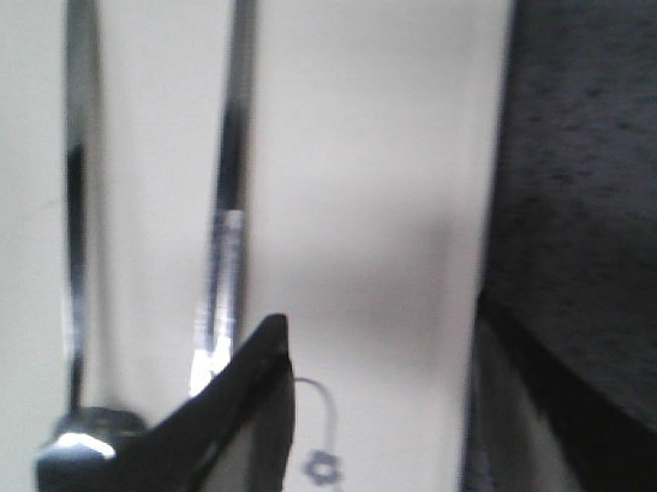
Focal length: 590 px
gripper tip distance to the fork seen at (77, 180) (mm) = 128
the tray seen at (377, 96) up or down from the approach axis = up
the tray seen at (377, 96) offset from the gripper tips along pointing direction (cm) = 9
